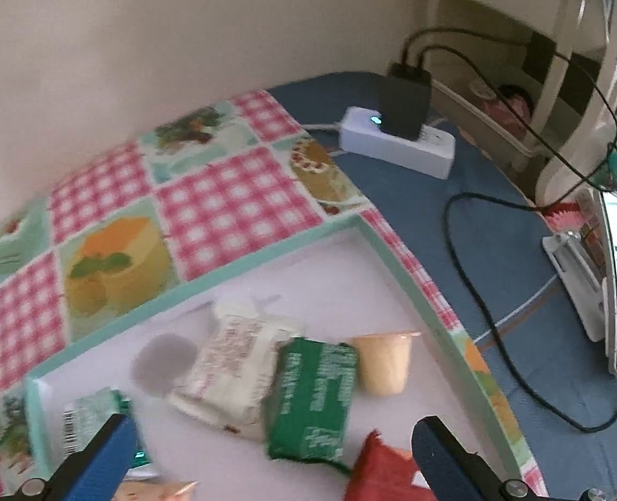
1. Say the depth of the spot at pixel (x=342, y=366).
The depth is 17.9 centimeters.
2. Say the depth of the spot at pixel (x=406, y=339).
The depth is 18.0 centimeters.
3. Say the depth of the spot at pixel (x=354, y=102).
The depth is 38.7 centimeters.
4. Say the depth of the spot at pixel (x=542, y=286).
The depth is 24.2 centimeters.
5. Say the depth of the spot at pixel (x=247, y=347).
The depth is 19.4 centimeters.
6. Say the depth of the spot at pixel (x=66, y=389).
The depth is 18.9 centimeters.
